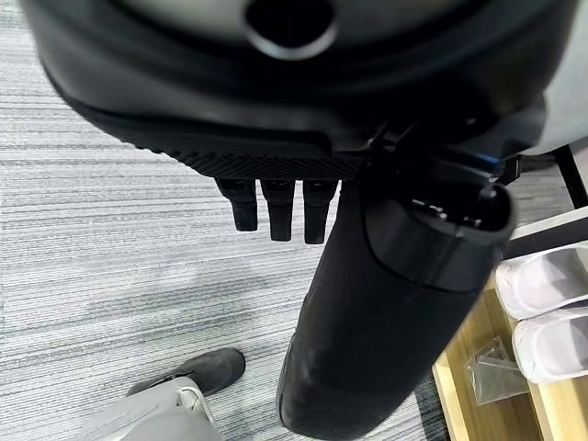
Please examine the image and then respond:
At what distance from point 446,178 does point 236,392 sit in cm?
54.5

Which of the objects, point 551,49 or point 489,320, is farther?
point 489,320

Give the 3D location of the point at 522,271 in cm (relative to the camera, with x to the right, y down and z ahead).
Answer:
(28.3, 5.4, 37.5)

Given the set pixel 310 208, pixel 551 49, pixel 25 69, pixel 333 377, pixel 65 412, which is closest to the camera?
pixel 551 49

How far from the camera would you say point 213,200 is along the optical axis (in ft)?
1.81

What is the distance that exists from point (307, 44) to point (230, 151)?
0.096ft

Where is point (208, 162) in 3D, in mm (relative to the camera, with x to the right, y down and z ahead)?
(-29, -20, 80)

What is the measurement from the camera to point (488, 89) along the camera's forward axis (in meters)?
0.05

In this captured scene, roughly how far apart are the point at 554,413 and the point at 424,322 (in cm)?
46.7

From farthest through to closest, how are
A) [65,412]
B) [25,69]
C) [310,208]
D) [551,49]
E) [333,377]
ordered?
1. [25,69]
2. [65,412]
3. [310,208]
4. [333,377]
5. [551,49]

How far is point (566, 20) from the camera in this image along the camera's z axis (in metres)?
0.04

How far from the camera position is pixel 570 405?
369mm

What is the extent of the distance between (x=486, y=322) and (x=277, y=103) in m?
0.67

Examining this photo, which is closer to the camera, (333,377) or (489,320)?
(333,377)

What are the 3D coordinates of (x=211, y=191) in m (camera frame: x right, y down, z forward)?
(-0.193, -0.078, 0.555)

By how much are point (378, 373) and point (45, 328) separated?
1.866ft

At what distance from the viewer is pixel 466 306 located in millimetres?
62

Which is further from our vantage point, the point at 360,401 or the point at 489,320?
the point at 489,320

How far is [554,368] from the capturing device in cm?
35.2

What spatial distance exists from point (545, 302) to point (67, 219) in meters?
0.73

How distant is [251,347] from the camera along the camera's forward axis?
1.688 feet

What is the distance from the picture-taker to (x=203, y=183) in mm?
553

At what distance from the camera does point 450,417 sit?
0.50m
